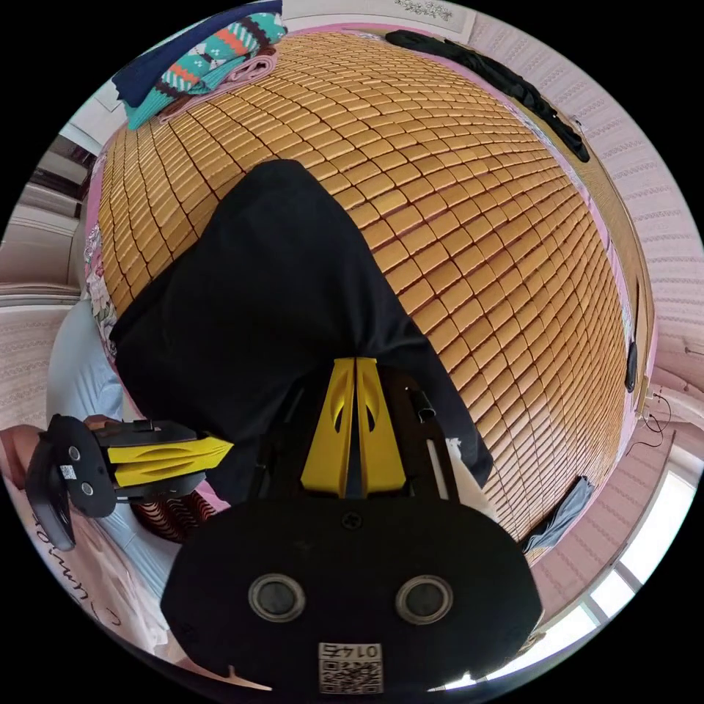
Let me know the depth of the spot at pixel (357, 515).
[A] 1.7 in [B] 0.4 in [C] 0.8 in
A
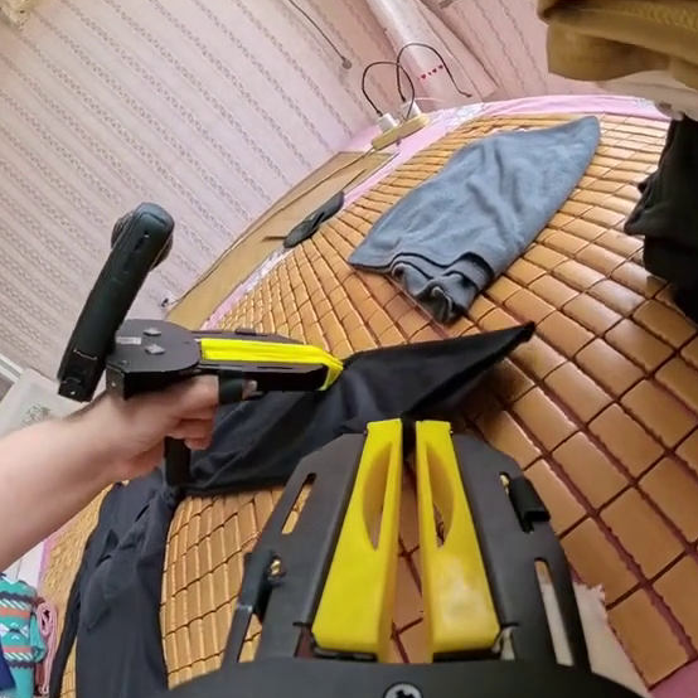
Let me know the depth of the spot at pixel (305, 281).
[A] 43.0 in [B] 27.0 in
B
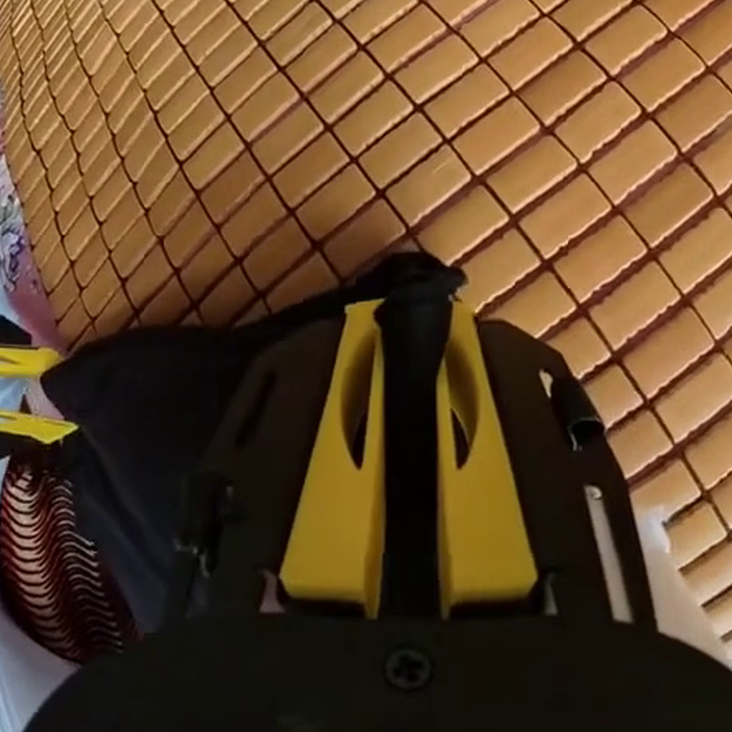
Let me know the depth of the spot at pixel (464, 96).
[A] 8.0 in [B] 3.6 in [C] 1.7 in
A
